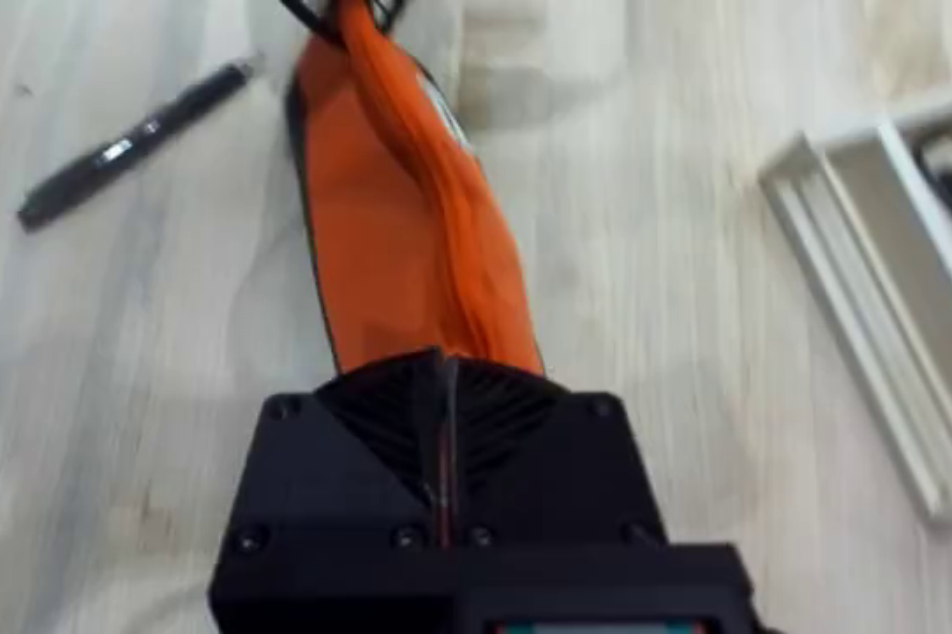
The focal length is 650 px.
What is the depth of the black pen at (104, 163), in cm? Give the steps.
Actual size ≈ 14.2 cm
Edges: (19, 220), (260, 60)
Apparent size = sqrt((260 - 19)^2 + (220 - 60)^2) = 289 px
Depth = focal length * actual size / apparent size = 650 * 14.2 / 289 = 31.9 cm
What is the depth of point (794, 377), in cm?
31.3
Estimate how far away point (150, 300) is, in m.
0.307
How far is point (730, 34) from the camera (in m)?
0.361
